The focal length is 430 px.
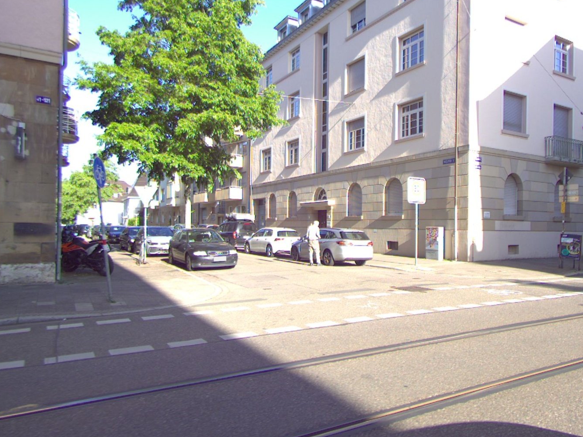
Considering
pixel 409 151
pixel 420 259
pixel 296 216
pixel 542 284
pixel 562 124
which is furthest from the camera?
pixel 296 216

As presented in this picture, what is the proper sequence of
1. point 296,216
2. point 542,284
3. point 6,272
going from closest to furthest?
point 6,272 → point 542,284 → point 296,216

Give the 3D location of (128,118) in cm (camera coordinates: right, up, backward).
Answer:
(-681, 402, -1795)

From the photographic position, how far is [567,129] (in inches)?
855

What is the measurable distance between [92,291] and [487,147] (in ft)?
53.6

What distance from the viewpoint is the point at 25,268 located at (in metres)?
10.0

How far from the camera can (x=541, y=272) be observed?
46.6 feet

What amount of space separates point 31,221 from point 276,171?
2337 centimetres

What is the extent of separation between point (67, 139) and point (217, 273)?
25.7 feet

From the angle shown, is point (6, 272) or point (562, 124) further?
point (562, 124)

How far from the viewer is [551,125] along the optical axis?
70.2 feet

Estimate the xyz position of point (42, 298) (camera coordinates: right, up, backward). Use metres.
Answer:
(-4.69, -1.46, -8.09)

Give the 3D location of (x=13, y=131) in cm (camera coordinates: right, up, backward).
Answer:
(-602, 182, -933)

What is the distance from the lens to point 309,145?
93.5ft

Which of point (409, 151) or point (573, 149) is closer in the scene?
point (409, 151)

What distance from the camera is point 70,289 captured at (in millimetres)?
9217

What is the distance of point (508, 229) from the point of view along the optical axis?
19.2 meters

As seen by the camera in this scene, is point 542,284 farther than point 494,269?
No

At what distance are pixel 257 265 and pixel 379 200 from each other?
9780 mm

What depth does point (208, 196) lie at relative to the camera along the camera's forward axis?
4443 centimetres

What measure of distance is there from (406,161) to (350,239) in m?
6.45

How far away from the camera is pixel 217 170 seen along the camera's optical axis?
19.4 meters

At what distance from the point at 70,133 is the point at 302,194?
54.0 ft
